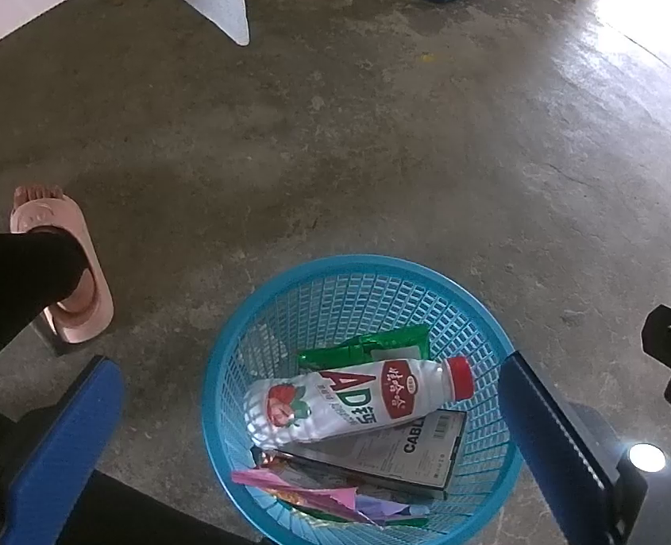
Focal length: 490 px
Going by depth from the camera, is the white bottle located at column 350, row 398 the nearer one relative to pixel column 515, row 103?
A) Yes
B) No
A

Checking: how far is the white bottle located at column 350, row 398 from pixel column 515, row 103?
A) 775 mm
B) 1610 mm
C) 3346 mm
A

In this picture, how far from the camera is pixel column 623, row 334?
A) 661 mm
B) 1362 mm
A

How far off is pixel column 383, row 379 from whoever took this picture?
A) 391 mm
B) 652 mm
A

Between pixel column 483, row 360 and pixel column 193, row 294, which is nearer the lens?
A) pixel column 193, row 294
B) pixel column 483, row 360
B

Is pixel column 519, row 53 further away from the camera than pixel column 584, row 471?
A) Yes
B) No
A

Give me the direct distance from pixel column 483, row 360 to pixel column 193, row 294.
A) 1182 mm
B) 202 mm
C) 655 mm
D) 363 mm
D

